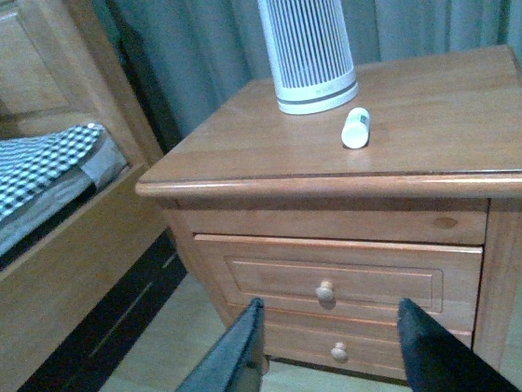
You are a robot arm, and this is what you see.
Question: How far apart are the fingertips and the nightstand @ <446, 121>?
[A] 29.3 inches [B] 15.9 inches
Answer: B

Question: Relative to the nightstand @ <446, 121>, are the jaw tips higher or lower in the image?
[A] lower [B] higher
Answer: A

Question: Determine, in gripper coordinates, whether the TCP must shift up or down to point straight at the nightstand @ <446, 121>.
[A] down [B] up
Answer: A

